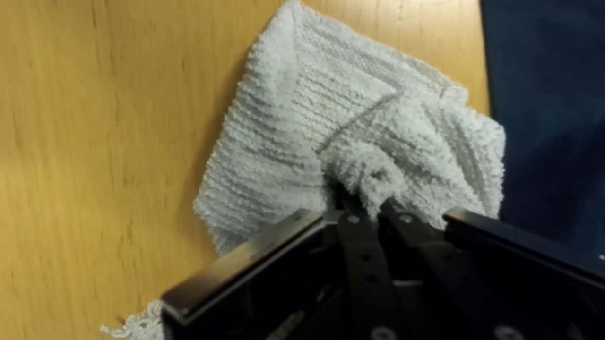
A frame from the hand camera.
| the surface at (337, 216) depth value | 0.129 metres |
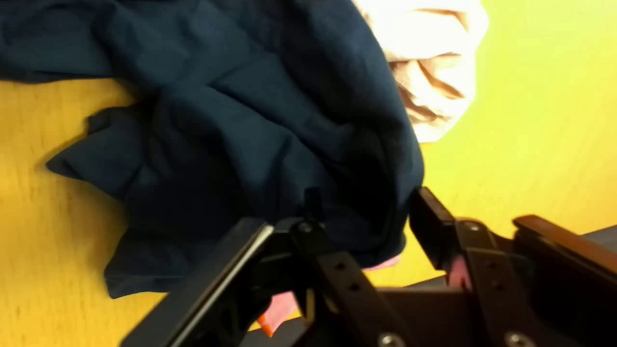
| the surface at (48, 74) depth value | 0.225 metres |
